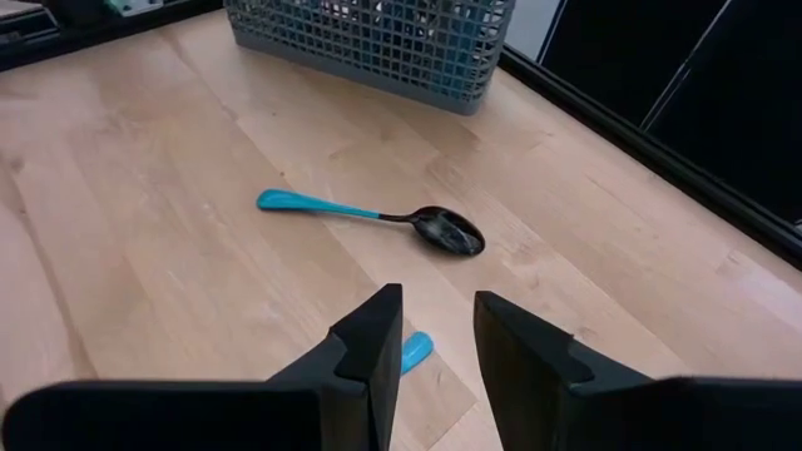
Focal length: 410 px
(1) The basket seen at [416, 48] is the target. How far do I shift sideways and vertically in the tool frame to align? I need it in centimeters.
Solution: To line the gripper up with the basket seen at [416, 48] in its own frame, it should move 0.1 cm right and 8.2 cm up.
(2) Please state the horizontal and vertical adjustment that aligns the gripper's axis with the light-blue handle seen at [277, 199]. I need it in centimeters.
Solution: Move the gripper 11.9 cm left and 4.4 cm down.
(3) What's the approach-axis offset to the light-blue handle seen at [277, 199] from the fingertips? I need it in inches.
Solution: 9.4 in ahead.
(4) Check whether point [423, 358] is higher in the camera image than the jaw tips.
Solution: No.
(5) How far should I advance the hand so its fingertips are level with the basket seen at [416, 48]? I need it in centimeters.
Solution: Looks like 34.5 cm.
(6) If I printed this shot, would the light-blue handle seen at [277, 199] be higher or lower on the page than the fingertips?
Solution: In the shot, the light-blue handle seen at [277, 199] appears higher than the fingertips.
